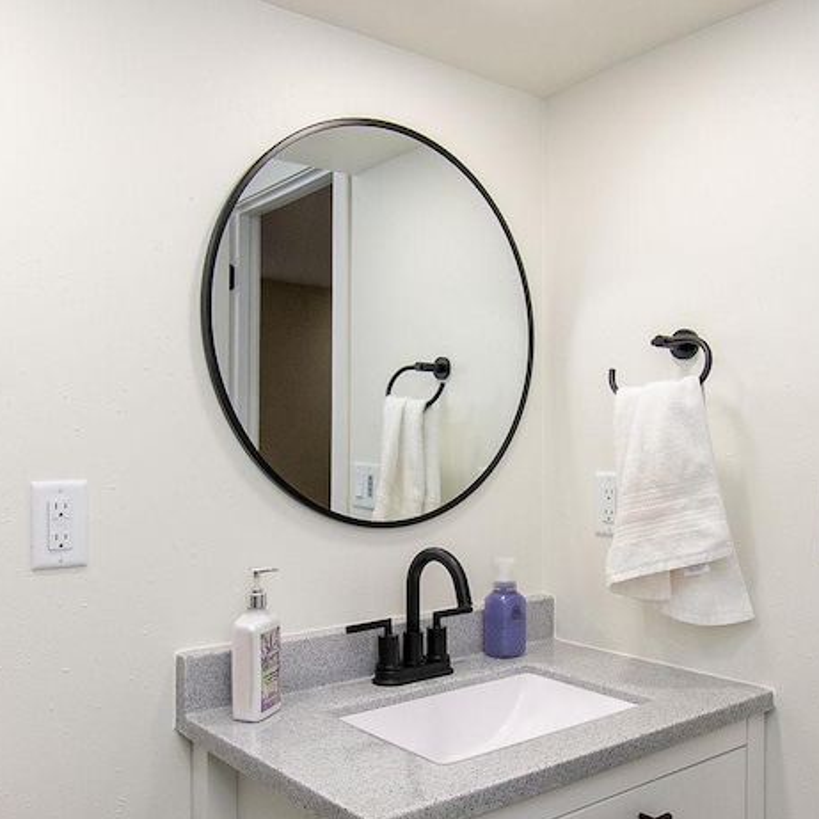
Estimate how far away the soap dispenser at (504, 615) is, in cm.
173.3
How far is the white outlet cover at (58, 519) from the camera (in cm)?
128.7
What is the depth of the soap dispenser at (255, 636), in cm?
136.0
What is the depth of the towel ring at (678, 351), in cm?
160.0
